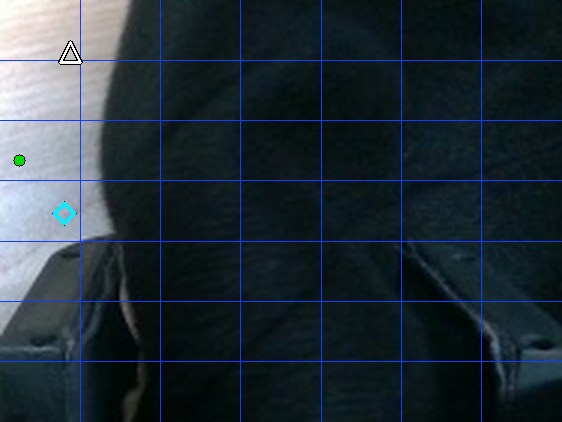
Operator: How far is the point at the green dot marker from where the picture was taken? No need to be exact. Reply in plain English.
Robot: Close to 130 millimetres.
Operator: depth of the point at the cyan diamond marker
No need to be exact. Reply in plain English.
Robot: Estimated at 128 millimetres.
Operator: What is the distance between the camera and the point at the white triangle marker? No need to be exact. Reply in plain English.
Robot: 141 millimetres or so.
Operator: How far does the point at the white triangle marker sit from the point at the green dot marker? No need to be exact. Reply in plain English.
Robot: It comes to 28 millimetres.
